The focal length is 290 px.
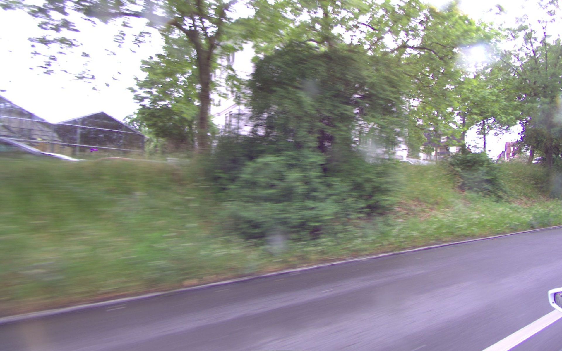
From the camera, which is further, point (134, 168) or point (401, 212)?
point (401, 212)

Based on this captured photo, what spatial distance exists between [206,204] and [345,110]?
4.34m

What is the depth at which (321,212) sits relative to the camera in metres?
6.26

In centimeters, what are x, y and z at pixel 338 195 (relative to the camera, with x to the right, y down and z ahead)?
(132, 40, 682)

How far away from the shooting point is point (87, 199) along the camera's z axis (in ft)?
20.5

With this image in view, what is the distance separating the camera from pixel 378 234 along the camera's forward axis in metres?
7.38

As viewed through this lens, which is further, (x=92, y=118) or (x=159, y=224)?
(x=92, y=118)

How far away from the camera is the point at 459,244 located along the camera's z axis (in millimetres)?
8558

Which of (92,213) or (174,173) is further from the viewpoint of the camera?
(174,173)

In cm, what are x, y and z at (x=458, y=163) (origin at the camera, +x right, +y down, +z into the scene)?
(927, -71, 1520)

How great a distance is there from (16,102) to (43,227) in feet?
72.8

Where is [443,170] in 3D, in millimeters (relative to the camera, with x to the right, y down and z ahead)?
(8459, -342, 15164)

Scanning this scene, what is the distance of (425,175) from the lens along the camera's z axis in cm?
1366

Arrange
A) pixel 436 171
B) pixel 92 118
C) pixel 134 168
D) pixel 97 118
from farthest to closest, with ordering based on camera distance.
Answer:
pixel 97 118 → pixel 92 118 → pixel 436 171 → pixel 134 168

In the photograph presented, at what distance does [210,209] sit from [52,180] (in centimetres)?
342

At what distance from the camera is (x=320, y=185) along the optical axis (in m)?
7.43

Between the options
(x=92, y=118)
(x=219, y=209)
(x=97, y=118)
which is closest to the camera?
(x=219, y=209)

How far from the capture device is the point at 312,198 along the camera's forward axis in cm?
736

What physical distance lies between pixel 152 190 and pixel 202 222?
1726 millimetres

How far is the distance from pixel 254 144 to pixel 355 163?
2937mm

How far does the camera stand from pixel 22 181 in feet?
20.5

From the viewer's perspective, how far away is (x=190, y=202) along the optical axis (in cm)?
741

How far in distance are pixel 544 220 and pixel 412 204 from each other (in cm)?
568
